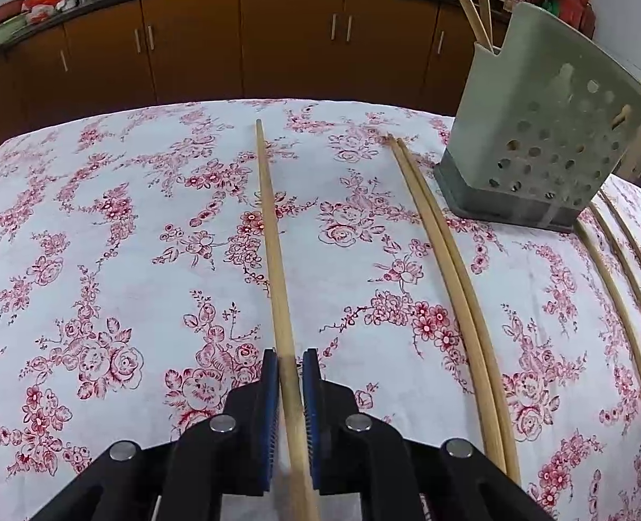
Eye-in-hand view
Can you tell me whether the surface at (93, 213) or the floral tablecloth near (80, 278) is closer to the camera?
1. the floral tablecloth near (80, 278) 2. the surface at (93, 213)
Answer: 1
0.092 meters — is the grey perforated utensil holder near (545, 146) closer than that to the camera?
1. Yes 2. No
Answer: 2
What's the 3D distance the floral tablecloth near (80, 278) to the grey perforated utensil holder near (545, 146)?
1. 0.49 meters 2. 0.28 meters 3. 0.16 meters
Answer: 2
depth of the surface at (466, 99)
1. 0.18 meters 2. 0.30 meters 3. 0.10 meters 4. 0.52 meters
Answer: 1
